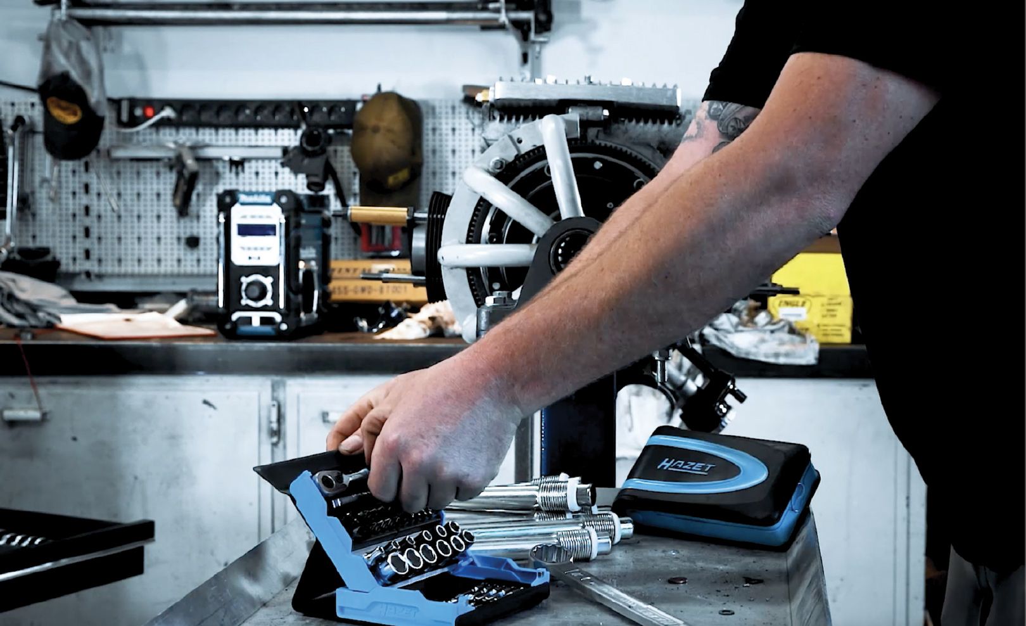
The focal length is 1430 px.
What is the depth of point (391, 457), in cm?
103.7
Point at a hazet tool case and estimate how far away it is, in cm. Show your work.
Position in the image: (719, 488)
Edge pixels: (625, 481), (814, 491)
Span in pixels = √((814 − 625)² + (491 − 481)²) = 189 px
Physical span ≈ 16.7 cm
Distance = focal length × physical span / span in pixels = 1430 × 16.7 / 189 = 126.4 cm
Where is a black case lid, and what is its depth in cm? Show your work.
Position in the image: (726, 502)
Edge pixels: (625, 481), (802, 475)
Span in pixels = √((802 − 625)² + (481 − 475)²) = 177 px
Physical span ≈ 15.5 cm
Distance = focal length × physical span / span in pixels = 1430 × 15.5 / 177 = 125.2 cm
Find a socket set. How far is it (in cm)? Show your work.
Position in the image: (392, 554)
Edge pixels: (254, 468), (521, 609)
Span in pixels = √((521 − 254)² + (609 − 468)²) = 302 px
Physical span ≈ 22.8 cm
Distance = focal length × physical span / span in pixels = 1430 × 22.8 / 302 = 108.0 cm
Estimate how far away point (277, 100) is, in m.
2.935
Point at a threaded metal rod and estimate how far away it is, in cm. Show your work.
Position in the image: (548, 528)
Edge pixels: (468, 528), (632, 526)
Span in pixels = √((632 − 468)² + (528 − 526)²) = 164 px
Physical span ≈ 14.1 cm
Distance = focal length × physical span / span in pixels = 1430 × 14.1 / 164 = 122.9 cm
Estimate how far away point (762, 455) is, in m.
1.285
